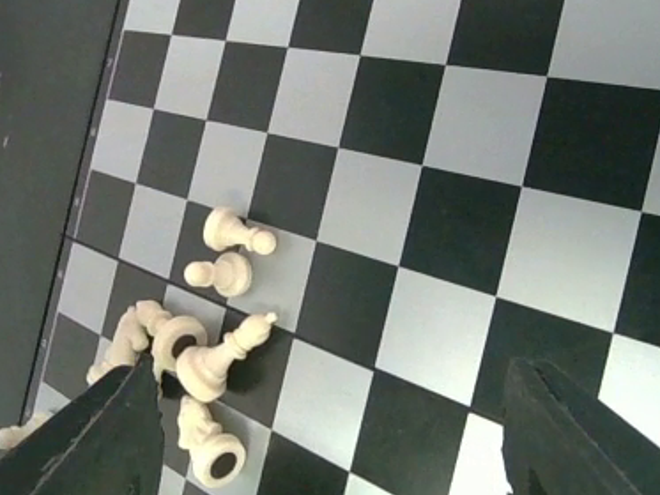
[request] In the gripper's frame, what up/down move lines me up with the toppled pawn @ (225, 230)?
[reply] Move the gripper 2.1in down.
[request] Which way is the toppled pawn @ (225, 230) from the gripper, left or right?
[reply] Looks like left.
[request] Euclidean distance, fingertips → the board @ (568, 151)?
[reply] It's 4.7in.
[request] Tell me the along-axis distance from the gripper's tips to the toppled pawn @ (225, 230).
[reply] It's 5.1in.
